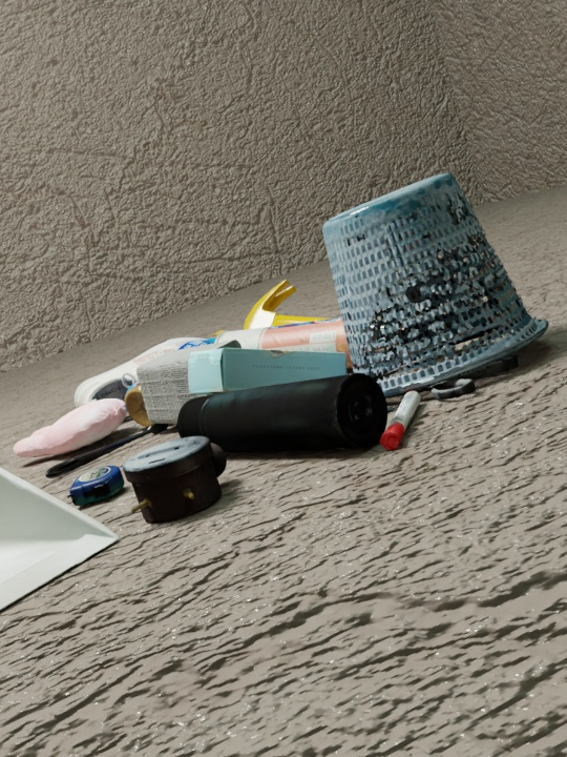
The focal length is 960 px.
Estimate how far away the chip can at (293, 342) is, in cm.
128.7
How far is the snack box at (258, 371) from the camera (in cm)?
110.0
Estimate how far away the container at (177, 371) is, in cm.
121.5
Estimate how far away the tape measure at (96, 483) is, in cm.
99.9
